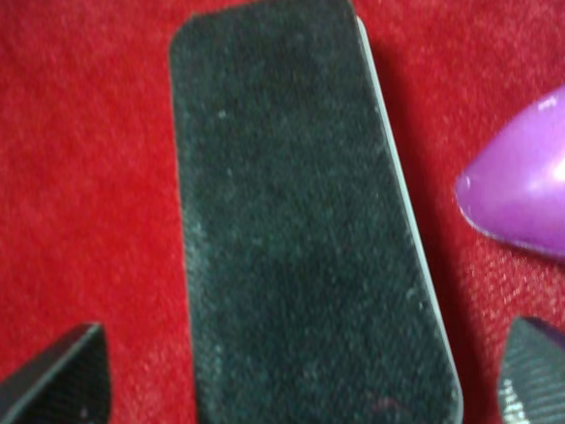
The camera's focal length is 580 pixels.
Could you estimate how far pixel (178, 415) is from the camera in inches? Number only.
6.8

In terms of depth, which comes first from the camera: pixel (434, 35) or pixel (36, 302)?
pixel (36, 302)

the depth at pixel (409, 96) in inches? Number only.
8.7

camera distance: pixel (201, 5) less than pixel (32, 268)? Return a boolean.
false

